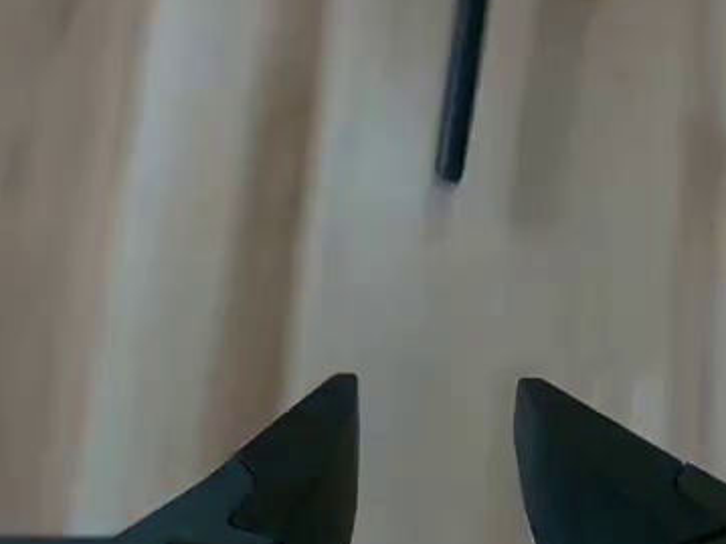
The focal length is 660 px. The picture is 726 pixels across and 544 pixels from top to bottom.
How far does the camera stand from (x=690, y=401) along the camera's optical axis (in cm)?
14.8

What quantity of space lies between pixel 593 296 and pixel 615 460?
3.33 inches

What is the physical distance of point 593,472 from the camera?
0.074 m

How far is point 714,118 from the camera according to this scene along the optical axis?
16.0 cm

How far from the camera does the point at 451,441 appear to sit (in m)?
0.147

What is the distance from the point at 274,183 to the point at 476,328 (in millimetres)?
59

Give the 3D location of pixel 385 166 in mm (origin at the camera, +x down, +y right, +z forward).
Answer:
(-25, 6, 159)

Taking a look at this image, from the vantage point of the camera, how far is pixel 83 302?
6.05 inches

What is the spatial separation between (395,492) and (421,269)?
0.051 m

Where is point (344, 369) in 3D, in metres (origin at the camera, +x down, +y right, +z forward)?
(0.022, -0.004, 0.151)

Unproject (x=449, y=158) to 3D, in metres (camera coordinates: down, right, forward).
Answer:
(-0.027, 0.021, 0.159)

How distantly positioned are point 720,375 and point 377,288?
8.3 centimetres

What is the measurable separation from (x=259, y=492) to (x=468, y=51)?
0.130 metres

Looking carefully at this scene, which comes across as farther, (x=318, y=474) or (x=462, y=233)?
(x=462, y=233)

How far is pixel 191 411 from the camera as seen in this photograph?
0.490 feet

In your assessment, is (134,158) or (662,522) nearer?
(662,522)

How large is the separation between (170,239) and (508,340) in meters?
0.083

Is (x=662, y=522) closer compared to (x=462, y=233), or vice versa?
(x=662, y=522)

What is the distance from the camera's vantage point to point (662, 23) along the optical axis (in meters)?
0.164

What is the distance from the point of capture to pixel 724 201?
15.6 centimetres

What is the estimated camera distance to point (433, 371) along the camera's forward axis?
0.493 ft
